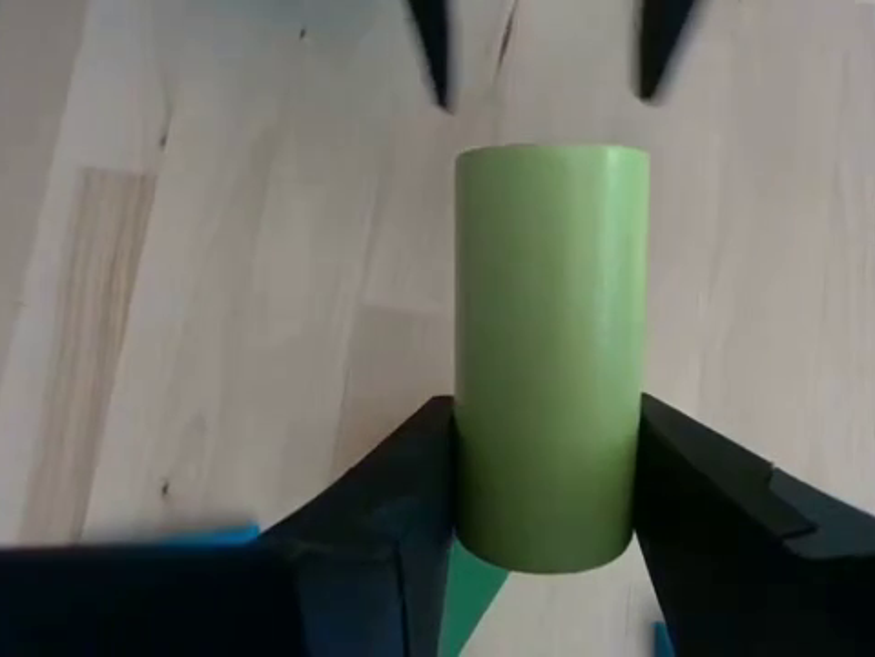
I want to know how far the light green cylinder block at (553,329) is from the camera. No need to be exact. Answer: 3 in
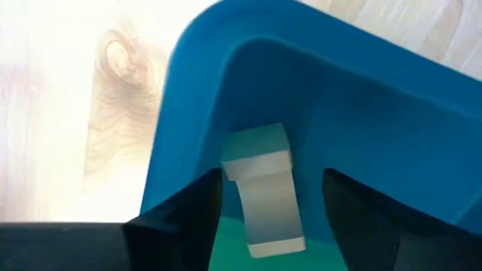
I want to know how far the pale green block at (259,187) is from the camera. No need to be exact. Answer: 5 in
